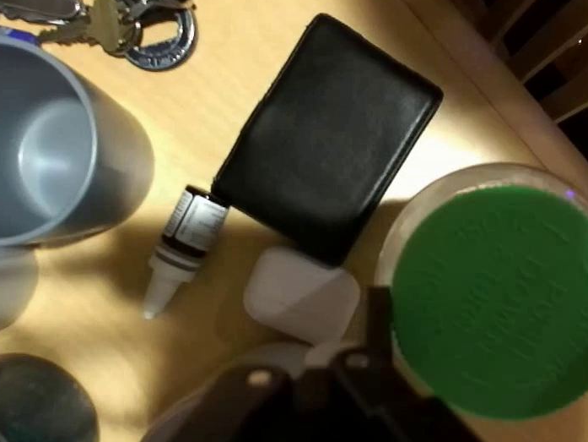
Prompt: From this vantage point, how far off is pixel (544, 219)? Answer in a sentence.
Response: Pixel (544, 219) is at a depth of 14.7 cm.

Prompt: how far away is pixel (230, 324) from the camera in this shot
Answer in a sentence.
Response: Pixel (230, 324) is at a depth of 35.6 cm.

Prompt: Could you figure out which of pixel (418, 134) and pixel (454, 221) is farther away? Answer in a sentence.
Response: Between pixel (418, 134) and pixel (454, 221), the one lying at greater depth is pixel (418, 134).

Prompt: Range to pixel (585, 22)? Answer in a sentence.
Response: Pixel (585, 22) is at a depth of 39.2 cm.

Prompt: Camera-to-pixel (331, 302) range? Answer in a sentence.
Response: Relative to the camera, pixel (331, 302) sits at a depth of 34.1 cm.

